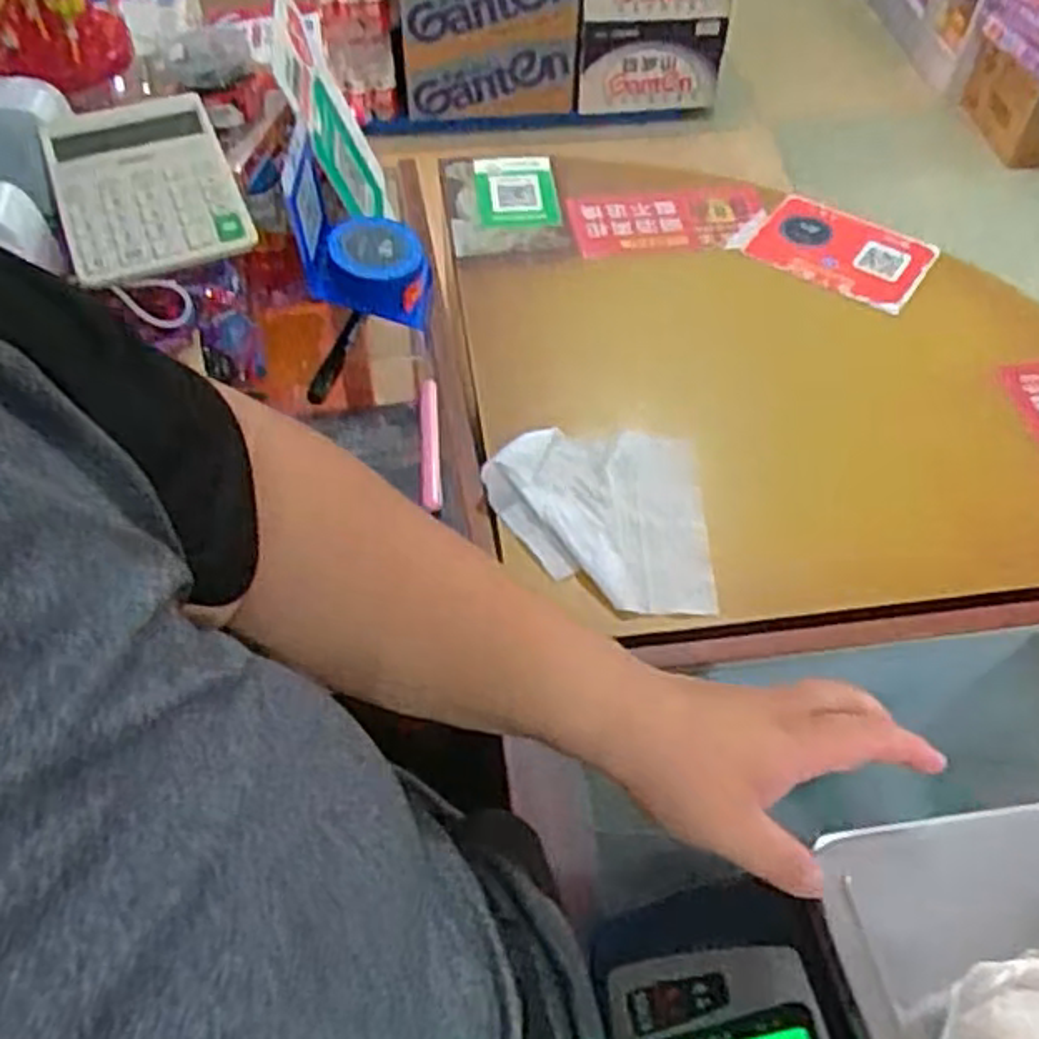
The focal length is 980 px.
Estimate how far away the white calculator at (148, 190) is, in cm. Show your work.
Endpoints: (58, 217), (234, 172)
Physical span ≈ 13.1 cm
Span in the image = √((234 - 58)² + (217 - 172)²) = 182 px
Distance = focal length × physical span / span in the image = 980 × 13.1 / 182 = 70.5 cm
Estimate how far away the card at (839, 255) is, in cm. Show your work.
Endpoints: (758, 222), (920, 284)
Physical span ≈ 17.0 cm
Span in the image = √((920 - 758)² + (284 - 222)²) = 173 px
Distance = focal length × physical span / span in the image = 980 × 17.0 / 173 = 96.3 cm
